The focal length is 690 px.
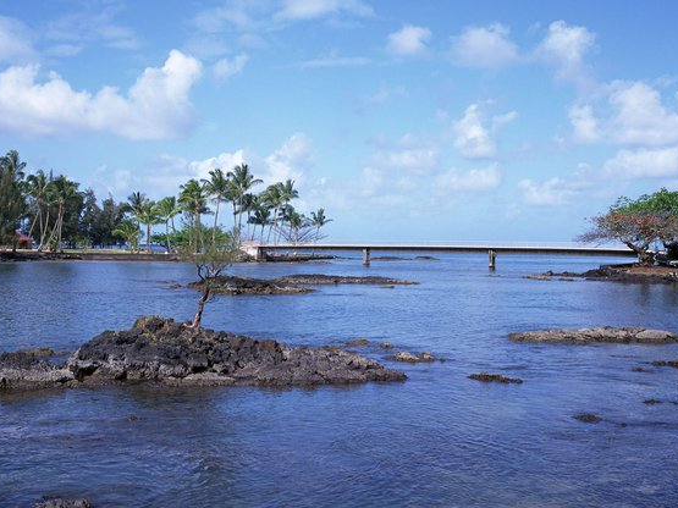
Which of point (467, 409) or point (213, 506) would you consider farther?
point (467, 409)

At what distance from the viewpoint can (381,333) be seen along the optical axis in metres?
39.6

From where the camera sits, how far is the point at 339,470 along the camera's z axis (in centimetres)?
1629

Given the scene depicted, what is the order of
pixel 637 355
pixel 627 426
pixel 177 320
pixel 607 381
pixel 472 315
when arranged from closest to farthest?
pixel 627 426 → pixel 607 381 → pixel 637 355 → pixel 177 320 → pixel 472 315

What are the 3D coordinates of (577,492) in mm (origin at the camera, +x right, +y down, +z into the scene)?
(5192, 5214, 15213)

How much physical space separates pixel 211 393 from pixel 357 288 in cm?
5545

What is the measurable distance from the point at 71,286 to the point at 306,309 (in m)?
29.0

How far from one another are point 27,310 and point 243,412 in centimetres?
3125

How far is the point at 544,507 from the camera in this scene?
1430cm

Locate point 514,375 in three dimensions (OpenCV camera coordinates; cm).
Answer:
(700, 485, 2768)

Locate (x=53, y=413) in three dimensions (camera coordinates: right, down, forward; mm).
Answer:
(-8422, 4700, 19999)

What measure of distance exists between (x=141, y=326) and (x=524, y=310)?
34.8 meters

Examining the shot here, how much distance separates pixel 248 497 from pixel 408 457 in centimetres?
467

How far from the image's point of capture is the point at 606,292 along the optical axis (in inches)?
2905

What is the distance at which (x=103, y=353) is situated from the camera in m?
24.7

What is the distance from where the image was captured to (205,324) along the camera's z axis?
42.5 m

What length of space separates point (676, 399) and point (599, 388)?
2.55 metres

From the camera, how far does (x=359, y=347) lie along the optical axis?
33711 mm

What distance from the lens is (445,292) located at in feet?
242

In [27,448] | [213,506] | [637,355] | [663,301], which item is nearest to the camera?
[213,506]

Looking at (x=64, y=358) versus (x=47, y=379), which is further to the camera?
(x=64, y=358)

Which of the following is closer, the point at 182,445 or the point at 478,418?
the point at 182,445

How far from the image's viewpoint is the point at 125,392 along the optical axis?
74.3 feet
